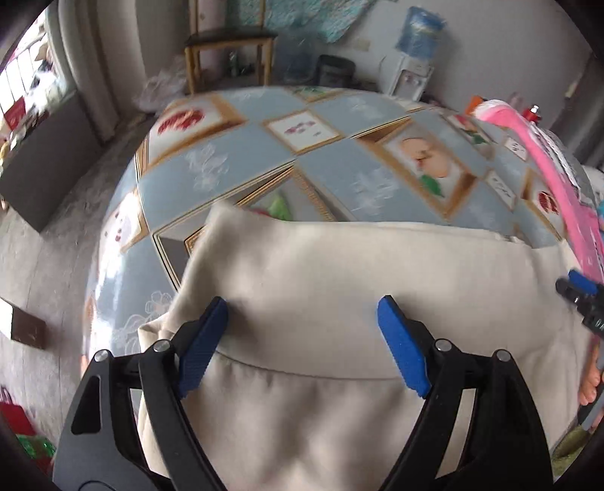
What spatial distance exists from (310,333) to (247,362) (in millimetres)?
35

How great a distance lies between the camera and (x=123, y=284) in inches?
4.98

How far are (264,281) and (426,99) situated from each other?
6.640ft

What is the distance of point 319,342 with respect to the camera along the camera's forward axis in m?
0.11

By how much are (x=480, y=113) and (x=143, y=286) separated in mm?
810

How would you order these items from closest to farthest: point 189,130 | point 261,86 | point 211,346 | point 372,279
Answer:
point 211,346, point 372,279, point 189,130, point 261,86

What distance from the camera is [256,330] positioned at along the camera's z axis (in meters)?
0.11

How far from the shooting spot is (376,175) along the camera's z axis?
0.20 metres

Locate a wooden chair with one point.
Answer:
(231,35)

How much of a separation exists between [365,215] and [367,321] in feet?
0.30

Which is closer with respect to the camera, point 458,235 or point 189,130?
point 458,235

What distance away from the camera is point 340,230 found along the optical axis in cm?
13.4

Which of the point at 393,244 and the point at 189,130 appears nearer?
the point at 393,244

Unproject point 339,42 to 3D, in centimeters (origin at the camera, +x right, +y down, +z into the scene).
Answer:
(25.5, -135.7, 114.7)

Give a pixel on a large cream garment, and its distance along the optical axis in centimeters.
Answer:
(339, 287), 12.1 centimeters

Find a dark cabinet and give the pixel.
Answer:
(41,158)

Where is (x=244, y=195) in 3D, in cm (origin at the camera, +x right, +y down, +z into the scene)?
(-4.5, -3.5, 17.4)

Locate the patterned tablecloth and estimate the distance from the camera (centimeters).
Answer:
(241, 151), 19.9 centimeters

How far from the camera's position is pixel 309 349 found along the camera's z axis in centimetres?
10.6

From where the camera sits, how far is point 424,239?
127 mm

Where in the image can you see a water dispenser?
(412,45)

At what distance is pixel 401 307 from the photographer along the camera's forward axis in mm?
115
